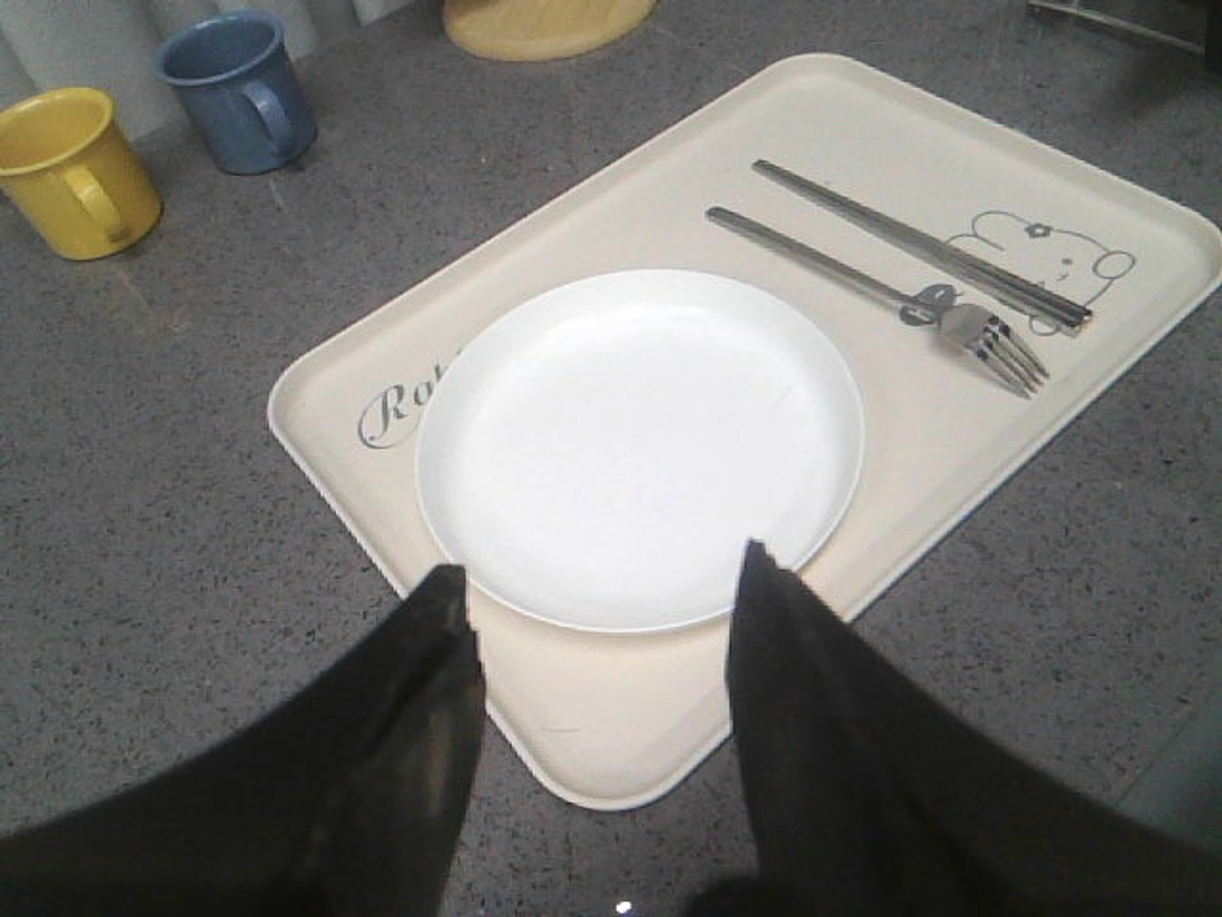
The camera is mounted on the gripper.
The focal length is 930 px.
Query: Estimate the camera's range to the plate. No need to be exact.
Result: Approx. 405 millimeters.
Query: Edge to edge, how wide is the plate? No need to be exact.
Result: Approx. 182 millimeters.
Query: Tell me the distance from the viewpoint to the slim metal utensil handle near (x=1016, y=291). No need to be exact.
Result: Approx. 423 millimeters.
